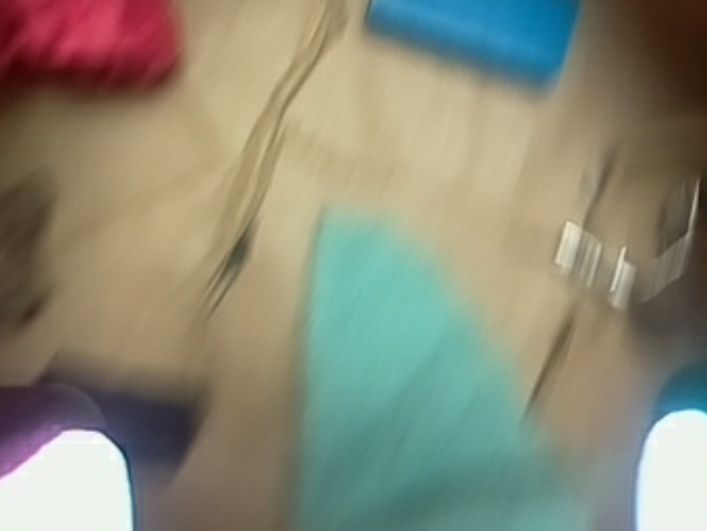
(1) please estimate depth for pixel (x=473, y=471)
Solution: approximately 21.9 cm
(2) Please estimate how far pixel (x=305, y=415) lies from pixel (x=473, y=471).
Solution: approximately 5.5 cm
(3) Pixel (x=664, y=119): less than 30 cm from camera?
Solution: yep
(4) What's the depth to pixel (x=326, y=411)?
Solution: approximately 21.6 cm
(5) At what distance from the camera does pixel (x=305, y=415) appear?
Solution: approximately 21.5 cm
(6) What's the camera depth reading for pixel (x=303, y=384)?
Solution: approximately 21.6 cm
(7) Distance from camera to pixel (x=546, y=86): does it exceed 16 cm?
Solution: yep
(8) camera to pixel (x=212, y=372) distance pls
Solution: approximately 21.3 cm
